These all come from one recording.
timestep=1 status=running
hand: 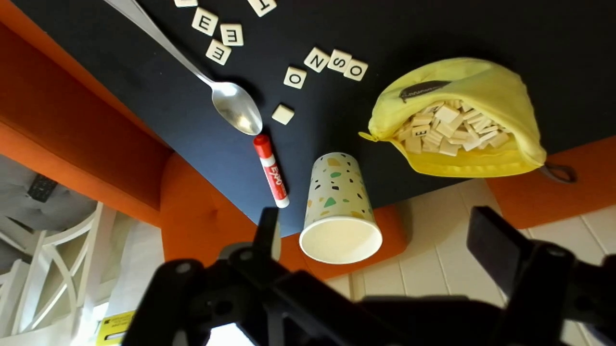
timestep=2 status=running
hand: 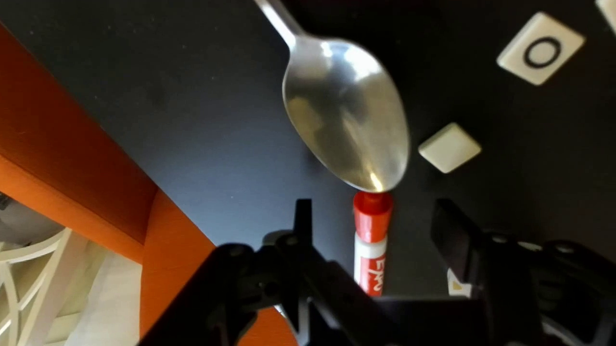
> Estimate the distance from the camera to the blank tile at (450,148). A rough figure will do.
15 centimeters
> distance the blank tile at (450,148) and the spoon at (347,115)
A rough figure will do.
5 centimeters
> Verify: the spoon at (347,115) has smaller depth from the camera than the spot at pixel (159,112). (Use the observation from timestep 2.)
yes
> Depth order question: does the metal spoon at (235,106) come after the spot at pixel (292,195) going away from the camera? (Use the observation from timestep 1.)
no
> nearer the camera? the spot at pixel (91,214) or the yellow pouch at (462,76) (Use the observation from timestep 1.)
the yellow pouch at (462,76)
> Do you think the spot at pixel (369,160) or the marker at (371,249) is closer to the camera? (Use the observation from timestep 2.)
the spot at pixel (369,160)
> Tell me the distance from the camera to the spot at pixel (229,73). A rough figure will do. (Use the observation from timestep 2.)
14 centimeters
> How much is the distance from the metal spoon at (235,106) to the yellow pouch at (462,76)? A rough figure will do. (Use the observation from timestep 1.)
22 centimeters
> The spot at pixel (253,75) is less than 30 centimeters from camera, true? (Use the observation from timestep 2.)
yes
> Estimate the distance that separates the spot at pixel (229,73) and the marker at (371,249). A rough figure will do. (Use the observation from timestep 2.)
11 centimeters
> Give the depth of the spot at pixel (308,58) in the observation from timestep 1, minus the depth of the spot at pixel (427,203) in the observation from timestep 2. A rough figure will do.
16 centimeters
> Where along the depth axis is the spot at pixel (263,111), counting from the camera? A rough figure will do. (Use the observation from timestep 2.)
15 centimeters
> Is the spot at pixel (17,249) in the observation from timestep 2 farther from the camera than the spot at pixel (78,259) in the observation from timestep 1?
no
